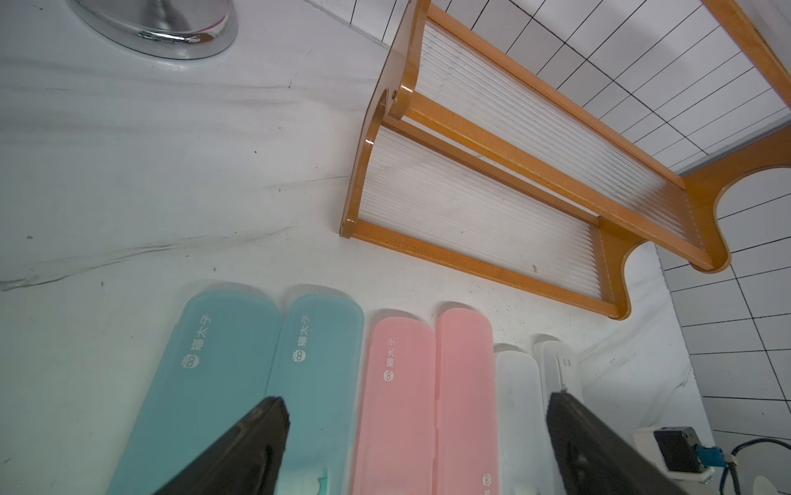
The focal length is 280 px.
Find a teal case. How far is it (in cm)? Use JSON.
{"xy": [317, 354], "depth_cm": 25.1}
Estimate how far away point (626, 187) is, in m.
0.349
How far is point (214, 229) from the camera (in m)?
0.262
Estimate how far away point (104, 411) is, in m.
0.195
